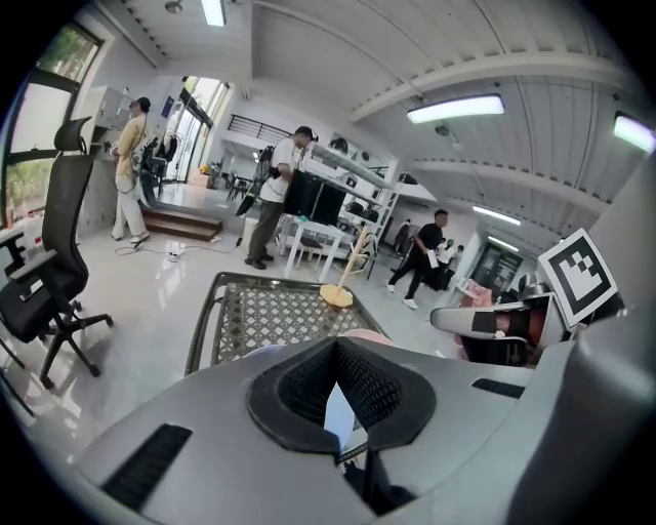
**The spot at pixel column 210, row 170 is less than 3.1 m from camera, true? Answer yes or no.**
No.

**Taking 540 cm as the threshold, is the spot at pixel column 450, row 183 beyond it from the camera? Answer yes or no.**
No.

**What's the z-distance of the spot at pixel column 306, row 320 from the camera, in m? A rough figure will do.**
Its depth is about 0.51 m.

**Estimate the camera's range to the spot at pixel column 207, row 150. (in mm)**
I'd say 4218 mm.

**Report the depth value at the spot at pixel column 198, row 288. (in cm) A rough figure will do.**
114 cm or so.

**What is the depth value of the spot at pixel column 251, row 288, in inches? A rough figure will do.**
21 in.

